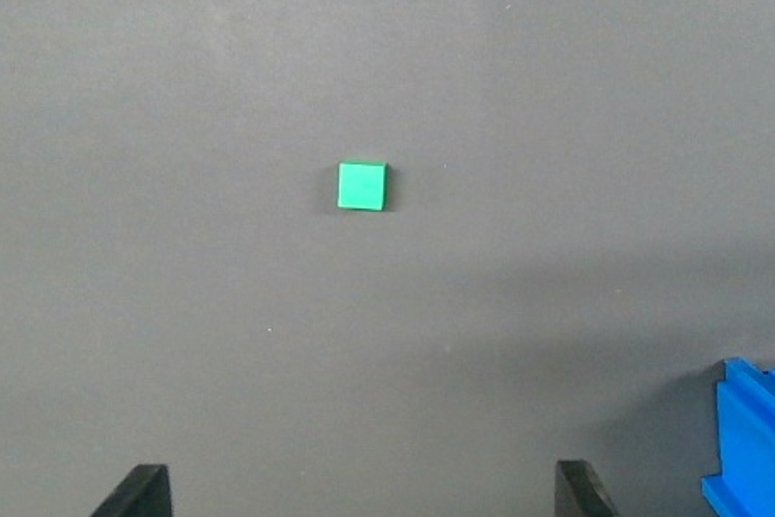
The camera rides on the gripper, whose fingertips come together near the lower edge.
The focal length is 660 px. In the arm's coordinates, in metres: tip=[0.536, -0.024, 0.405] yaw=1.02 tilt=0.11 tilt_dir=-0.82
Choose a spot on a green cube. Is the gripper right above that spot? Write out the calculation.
Green cube: at (362, 178)
Going straight down, the gripper lands at: (408, 238)
Gap right in the image ≈ -0.035 m
Gap up in the image ≈ 0.055 m
Image right, in the arm's axes = (cos(yaw), sin(yaw)) = (cos(1.02), sin(1.02)) = (0.523, 0.852)
Image up, in the arm's axes = (-sin(yaw), cos(yaw)) = (-0.852, 0.523)
Move = gap right × image right + gap up × image up = -0.035 × (0.523, 0.852) + 0.055 × (-0.852, 0.523) = (-0.065, -0.001) m
New position = tip + move = (0.536, -0.024) + (-0.065, -0.001) = (0.471, -0.025) m
Length of the move = √((-0.065)² + (-0.001)²) = 0.065 m
Lined up (within 0.02 m)? 0.065 ≥ 0.02, so no
